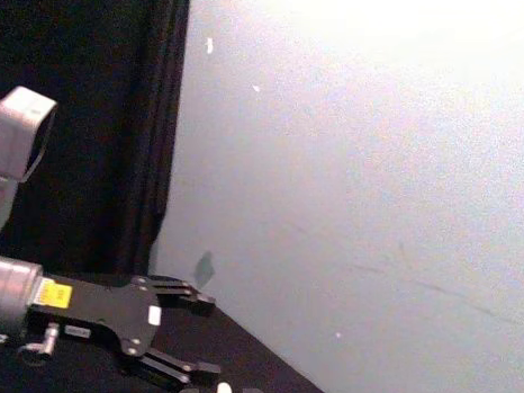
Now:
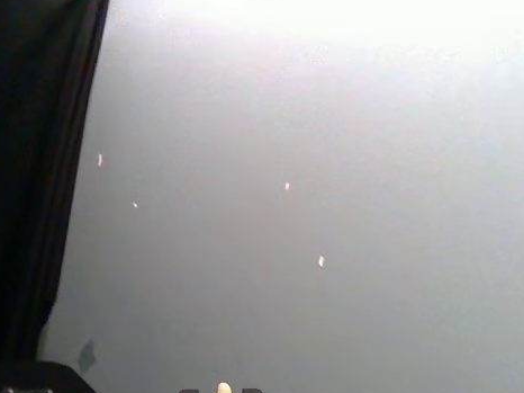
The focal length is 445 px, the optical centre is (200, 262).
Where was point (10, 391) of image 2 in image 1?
[141, 280]
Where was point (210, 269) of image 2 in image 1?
[365, 148]
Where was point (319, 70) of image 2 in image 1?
out of view
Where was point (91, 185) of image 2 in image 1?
[201, 78]
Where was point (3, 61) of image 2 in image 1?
out of view
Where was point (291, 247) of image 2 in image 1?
[499, 96]
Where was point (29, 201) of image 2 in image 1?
[135, 103]
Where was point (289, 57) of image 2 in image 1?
out of view
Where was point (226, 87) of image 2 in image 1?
out of view
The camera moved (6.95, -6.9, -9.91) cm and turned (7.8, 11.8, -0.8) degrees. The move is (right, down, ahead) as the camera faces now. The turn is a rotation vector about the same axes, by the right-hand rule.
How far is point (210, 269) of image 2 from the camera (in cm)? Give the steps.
Same point in image 1: (365, 148)
Lens distortion: small
Without the rotation = (365, 148) rotated by (-7.8, -11.8, 0.8) degrees = (265, 217)
Parallax in x = 265 - 210 = 55 px
Pixels from centre = 265 - 200 = 65 px
Depth = (focal length * move right - pixels from centre * move ahead) / parallax = (445 * 6.95 - 65 * (-9.91)) / 55 = (3092.75 - (-644.15)) / 55 = 3736.9 / 55 = 67.9 cm
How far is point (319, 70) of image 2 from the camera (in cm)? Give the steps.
Same point in image 1: out of view, so can't triangulate
Depth by eye ≈ 56.3 cm
